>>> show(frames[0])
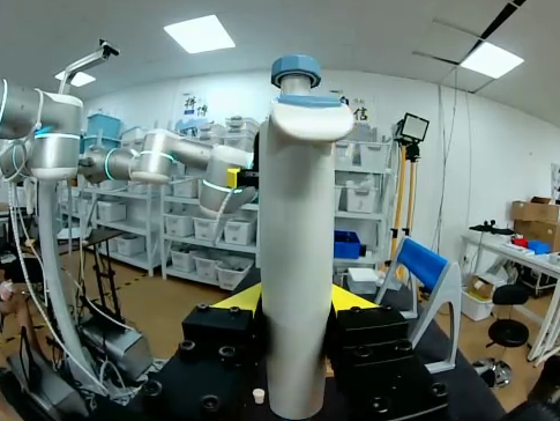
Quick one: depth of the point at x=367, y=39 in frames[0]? roughly 1.83m
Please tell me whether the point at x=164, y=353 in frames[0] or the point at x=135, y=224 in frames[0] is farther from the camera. the point at x=135, y=224 in frames[0]
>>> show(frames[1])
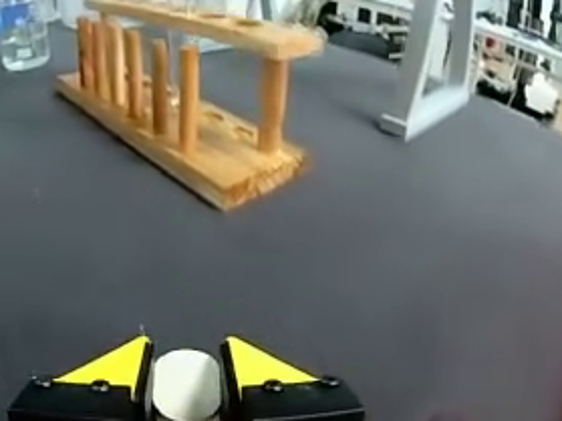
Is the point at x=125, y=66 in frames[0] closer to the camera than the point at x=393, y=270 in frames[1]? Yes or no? no
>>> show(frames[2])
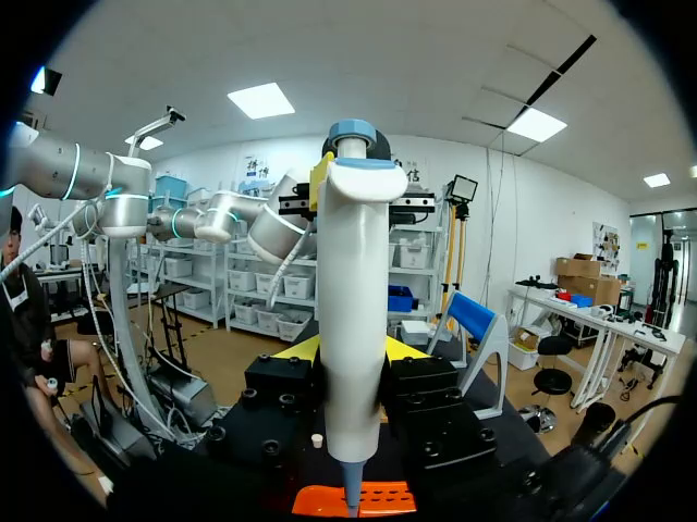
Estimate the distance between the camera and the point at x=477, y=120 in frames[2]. roughly 1.98m
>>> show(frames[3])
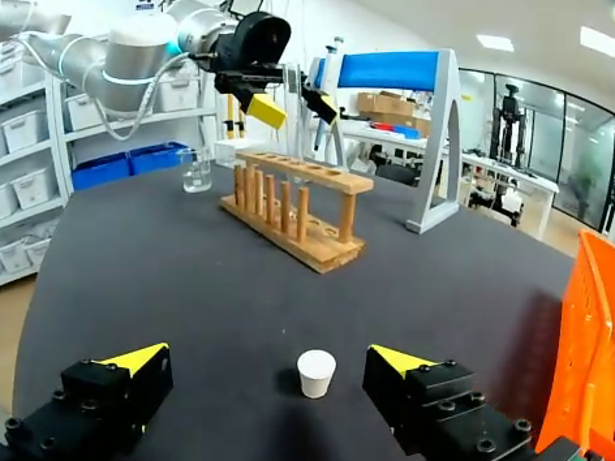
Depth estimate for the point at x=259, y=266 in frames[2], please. roughly 2.82m
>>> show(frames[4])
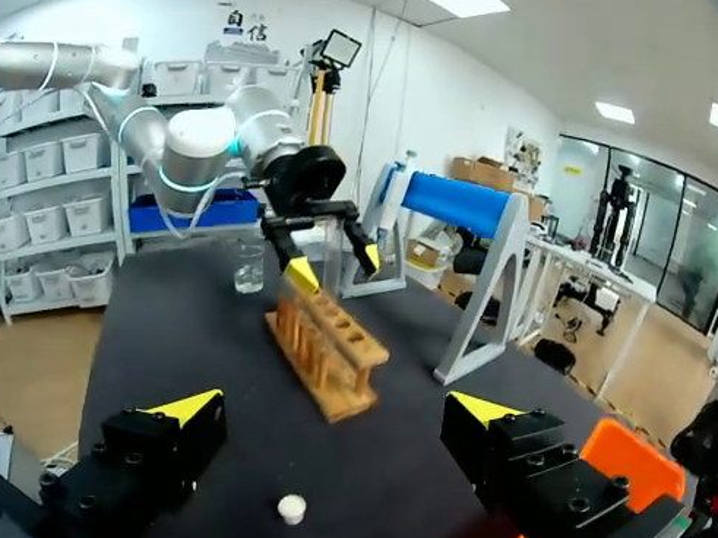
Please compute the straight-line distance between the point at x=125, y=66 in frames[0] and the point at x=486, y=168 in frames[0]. roughly 5.05m
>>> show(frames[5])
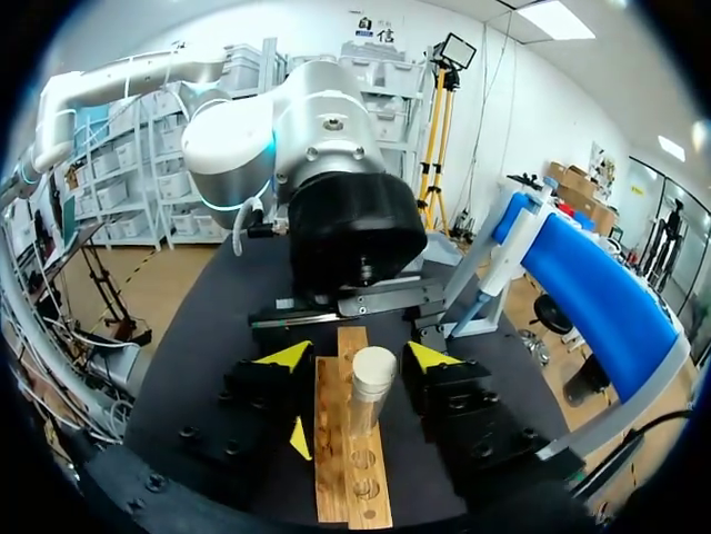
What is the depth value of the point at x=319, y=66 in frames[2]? roughly 1.47m
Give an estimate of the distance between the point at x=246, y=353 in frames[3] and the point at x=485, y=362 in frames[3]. roughly 0.18m
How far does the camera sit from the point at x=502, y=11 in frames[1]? roughly 4.63m
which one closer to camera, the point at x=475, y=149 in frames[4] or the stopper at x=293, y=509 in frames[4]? the stopper at x=293, y=509 in frames[4]
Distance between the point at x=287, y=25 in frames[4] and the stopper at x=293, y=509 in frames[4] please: roughly 2.91m
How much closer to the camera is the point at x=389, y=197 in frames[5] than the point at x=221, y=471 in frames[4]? 0.14m
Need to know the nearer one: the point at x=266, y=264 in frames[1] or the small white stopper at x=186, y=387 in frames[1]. the small white stopper at x=186, y=387 in frames[1]
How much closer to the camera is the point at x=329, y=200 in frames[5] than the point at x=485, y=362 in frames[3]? 0.07m
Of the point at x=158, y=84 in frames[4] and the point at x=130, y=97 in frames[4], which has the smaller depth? the point at x=130, y=97 in frames[4]
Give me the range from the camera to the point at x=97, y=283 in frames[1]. roughly 0.17m
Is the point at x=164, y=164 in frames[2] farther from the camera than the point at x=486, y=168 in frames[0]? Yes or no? yes
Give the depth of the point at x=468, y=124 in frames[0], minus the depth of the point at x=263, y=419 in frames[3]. 2.17m
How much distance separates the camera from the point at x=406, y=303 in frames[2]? roughly 2.10m
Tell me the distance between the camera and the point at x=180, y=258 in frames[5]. roughly 1.74m
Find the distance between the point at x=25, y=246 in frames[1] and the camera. roughly 0.18m
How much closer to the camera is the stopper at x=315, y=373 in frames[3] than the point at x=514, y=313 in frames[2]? 2.34m
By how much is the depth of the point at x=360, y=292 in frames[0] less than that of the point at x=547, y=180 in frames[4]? 3.97m
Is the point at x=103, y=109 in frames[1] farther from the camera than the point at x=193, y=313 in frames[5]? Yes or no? no
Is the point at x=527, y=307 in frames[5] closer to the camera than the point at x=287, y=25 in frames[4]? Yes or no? yes
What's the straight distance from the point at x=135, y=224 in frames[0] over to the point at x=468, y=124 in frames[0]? roughly 4.58m
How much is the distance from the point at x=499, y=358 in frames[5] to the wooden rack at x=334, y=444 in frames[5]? roughly 0.31m
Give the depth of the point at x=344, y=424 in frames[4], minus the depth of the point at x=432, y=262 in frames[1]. 0.12m
